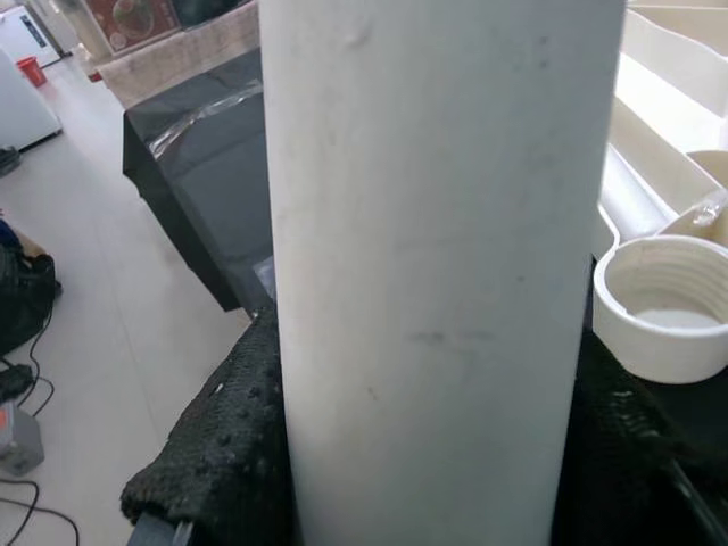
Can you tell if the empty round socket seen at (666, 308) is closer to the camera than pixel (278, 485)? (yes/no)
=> no
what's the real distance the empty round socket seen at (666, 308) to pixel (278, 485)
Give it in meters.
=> 0.234
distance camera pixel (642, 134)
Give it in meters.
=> 0.282
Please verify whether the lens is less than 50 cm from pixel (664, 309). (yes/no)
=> yes
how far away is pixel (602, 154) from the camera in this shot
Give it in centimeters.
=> 6.0
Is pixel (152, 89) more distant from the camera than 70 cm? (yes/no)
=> yes
